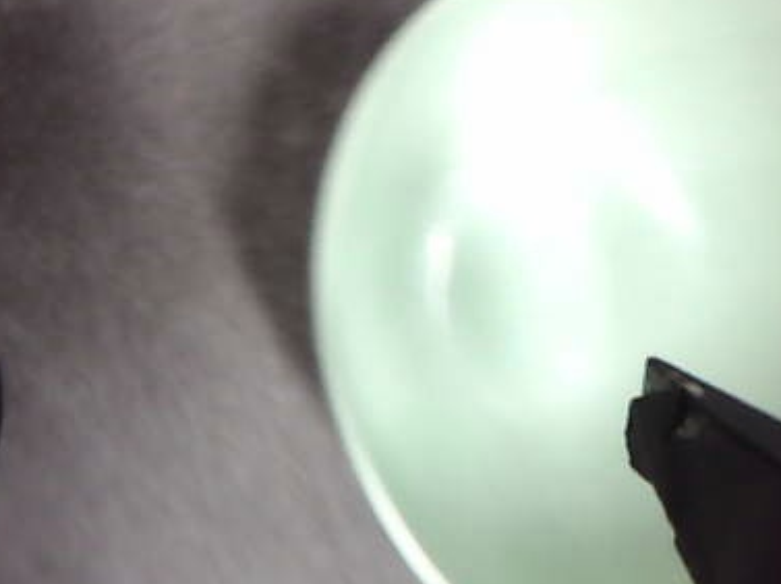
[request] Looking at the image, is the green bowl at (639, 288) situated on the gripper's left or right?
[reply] right
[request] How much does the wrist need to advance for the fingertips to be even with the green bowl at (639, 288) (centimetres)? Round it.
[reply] about 8 centimeters
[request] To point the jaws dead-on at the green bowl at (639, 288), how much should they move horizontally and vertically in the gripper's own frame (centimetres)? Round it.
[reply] 7 centimeters to the right, then 2 centimeters down
